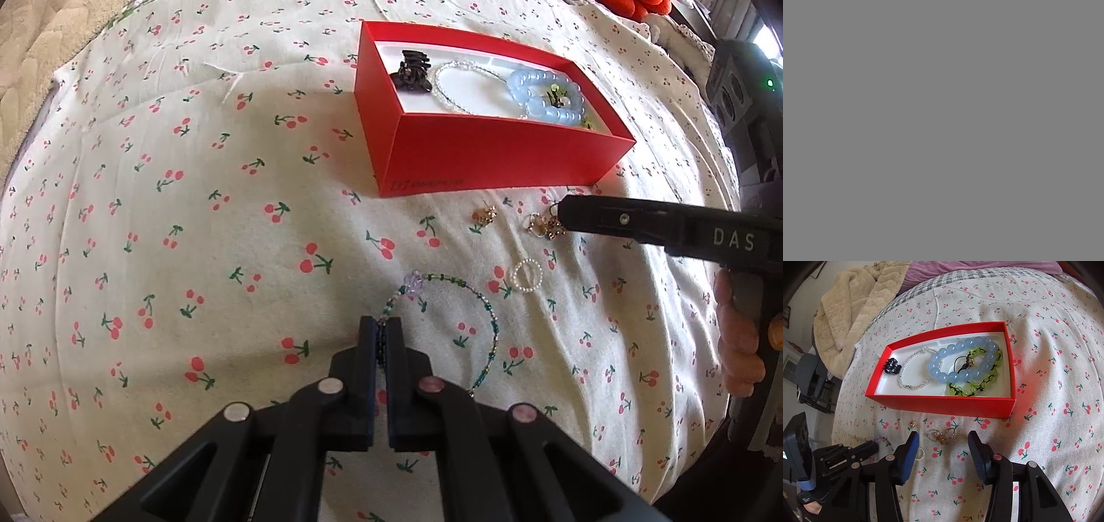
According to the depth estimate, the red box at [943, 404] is 112 mm from the camera.
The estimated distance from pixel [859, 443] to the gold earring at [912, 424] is 147 mm.
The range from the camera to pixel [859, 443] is 205 mm.
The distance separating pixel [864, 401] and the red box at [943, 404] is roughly 221 mm.
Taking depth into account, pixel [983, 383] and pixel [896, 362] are 127 mm apart.
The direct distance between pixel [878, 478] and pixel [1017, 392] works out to 154 mm.
